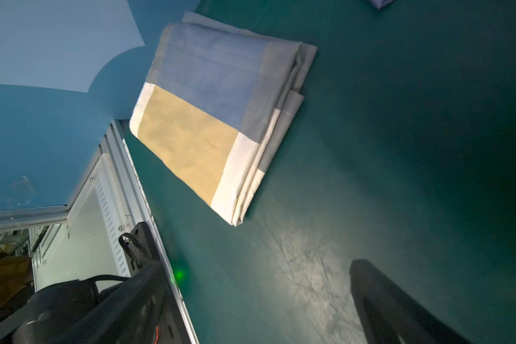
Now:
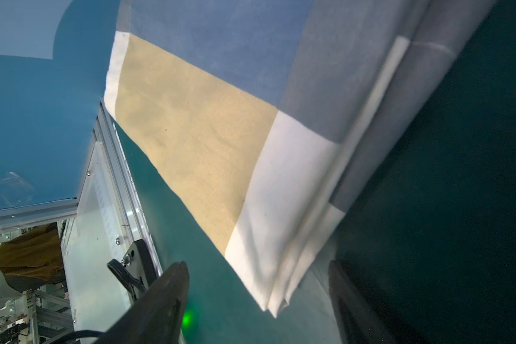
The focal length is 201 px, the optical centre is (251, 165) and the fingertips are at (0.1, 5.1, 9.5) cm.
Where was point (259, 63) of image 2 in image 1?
[231, 111]
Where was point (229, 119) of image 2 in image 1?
[216, 135]
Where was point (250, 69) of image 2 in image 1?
[227, 113]
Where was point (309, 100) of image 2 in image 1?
[250, 128]
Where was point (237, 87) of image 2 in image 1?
[221, 120]
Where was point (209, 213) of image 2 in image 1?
[203, 183]
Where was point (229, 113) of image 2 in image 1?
[216, 132]
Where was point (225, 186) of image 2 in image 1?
[212, 168]
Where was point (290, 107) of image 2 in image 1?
[243, 130]
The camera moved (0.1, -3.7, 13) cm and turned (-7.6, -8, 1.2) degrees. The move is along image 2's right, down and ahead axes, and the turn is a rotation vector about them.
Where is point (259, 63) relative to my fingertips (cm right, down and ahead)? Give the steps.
Same point in image 1: (231, 111)
Lens distortion: small, but non-square pixels can throw off triangulation
Depth by eye ≈ 10.3 cm
Right of the camera ≈ 0.4 cm
Down from the camera ≈ -4.9 cm
Offset = (right, down, depth) - fingertips = (0.4, -4.9, 10.3) - (0.1, 5.1, 9.5) = (0.3, -10.0, 0.8) cm
If I closed now, would that point be between the fingertips? no
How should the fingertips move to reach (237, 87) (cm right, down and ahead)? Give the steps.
Same point in image 1: (221, 120)
Lens distortion: small, but non-square pixels can throw off triangulation
Depth by eye ≈ 11.4 cm
Right of the camera ≈ -0.8 cm
Down from the camera ≈ -4.1 cm
Offset = (right, down, depth) - fingertips = (-0.8, -4.1, 11.4) - (0.1, 5.1, 9.5) = (-0.9, -9.2, 1.9) cm
If I closed now, would that point be between the fingertips? no
